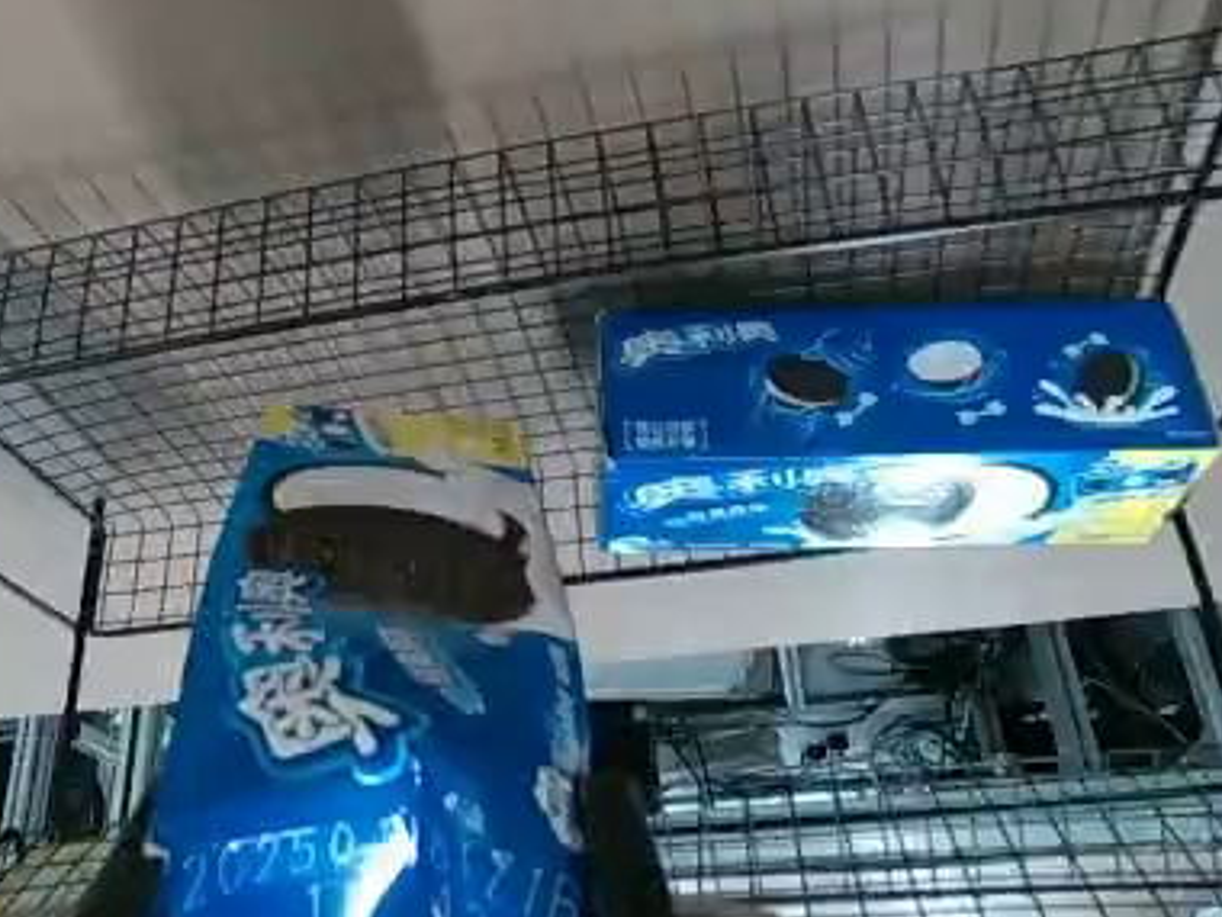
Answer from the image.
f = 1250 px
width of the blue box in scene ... 0.076 m
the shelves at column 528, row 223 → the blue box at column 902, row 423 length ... 0.120 m
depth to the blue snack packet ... 0.128 m
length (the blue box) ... 0.171 m
